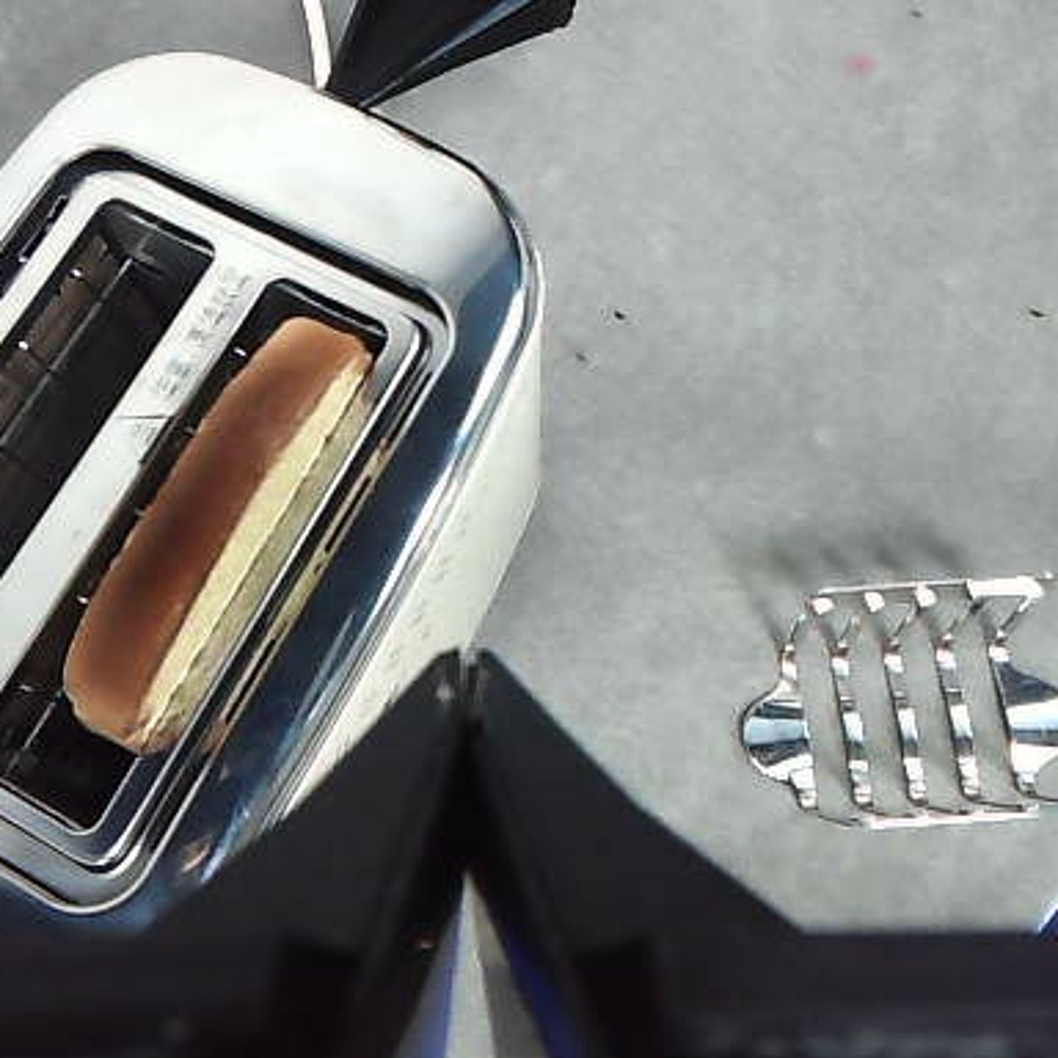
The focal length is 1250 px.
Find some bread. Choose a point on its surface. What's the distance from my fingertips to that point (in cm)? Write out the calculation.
Where the fingertips would meet: pixel (474, 740), depth ≈ 12.3 cm
Bread: pixel (202, 555), depth ≈ 27.4 cm
Ahead = object depth - fingertip depth = 27.4 - 12.3 = 15.1 cm
Right of the fingertips ≈ -5.9 cm
Down from the fingertips ≈ -0.4 cm
Total distance = sqrt(ahead^2 + right^2 + down^2) = sqrt(15.1^2 + (-5.9)^2 + (-0.4)^2) = 16.2 cm
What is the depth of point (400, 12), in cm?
44.9
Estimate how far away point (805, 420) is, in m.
0.50
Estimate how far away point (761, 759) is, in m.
0.45
